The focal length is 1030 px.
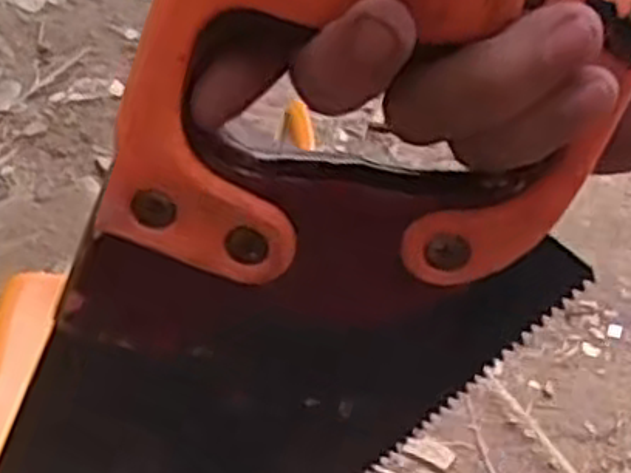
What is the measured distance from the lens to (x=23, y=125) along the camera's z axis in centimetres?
140.1

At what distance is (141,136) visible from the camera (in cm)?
25.7

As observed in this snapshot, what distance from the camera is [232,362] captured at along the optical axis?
30.6 cm

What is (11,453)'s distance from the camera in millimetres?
337

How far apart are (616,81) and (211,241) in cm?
10.8

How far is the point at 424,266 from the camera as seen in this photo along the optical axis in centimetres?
26.8

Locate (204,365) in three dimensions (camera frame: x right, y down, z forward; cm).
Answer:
(-3.3, 3.9, 30.7)

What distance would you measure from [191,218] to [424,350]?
0.078 meters

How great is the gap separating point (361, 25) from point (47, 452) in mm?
188

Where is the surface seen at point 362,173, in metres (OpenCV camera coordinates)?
(0.012, -0.016, 0.270)

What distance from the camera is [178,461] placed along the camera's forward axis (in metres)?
0.329

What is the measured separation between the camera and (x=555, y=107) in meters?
0.229

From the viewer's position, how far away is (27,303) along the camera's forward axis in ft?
2.792

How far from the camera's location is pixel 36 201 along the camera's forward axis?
1.288 metres

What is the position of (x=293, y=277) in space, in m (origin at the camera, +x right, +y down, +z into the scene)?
(-0.006, 0.012, 0.283)
